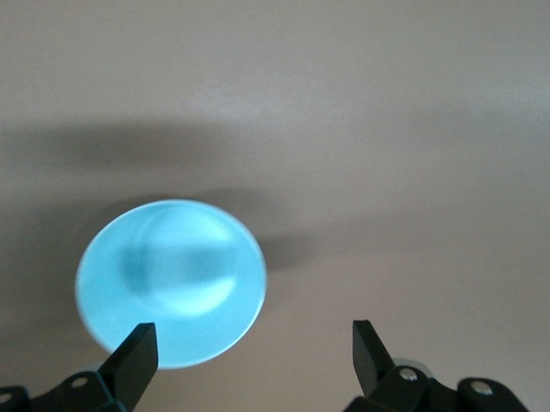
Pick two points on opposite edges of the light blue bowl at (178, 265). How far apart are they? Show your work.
True span ≈ 12.1 cm
Edges: (85, 253), (259, 311)
Span in pixels = √((259 − 85)² + (311 − 253)²) = 183 px
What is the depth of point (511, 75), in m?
0.284
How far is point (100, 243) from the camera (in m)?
0.217
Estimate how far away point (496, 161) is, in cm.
29.9
